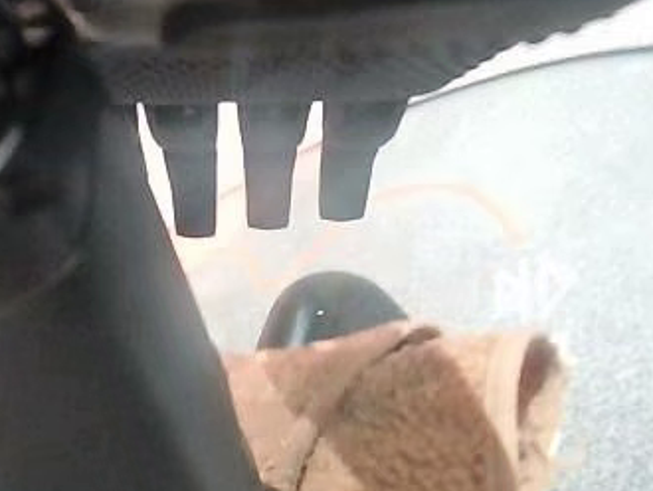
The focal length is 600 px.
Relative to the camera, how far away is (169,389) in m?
0.078

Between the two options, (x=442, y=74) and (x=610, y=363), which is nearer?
(x=442, y=74)

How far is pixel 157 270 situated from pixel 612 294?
0.625 metres

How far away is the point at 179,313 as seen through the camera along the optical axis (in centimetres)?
7.9

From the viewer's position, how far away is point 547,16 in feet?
0.220

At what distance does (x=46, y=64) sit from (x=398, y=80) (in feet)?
0.132

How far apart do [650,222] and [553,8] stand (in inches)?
26.31

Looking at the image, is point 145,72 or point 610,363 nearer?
point 145,72

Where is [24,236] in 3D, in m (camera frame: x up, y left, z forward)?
(0.001, 0.032, 0.058)

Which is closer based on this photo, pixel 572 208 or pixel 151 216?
pixel 151 216

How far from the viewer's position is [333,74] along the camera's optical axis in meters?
0.071

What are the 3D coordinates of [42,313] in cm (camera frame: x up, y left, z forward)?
(-0.8, 3.2, 6.2)

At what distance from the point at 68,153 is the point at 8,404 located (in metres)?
0.031

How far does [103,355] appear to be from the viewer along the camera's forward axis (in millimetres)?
69

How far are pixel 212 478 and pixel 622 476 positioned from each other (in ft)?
1.646

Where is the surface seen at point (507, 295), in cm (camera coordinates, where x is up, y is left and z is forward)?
(-5.5, -19.1, 69.5)

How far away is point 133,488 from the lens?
0.078 m

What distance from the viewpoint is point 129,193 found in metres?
0.069

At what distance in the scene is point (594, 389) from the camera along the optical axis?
56.4cm

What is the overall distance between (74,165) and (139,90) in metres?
0.013

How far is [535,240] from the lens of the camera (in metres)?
0.730
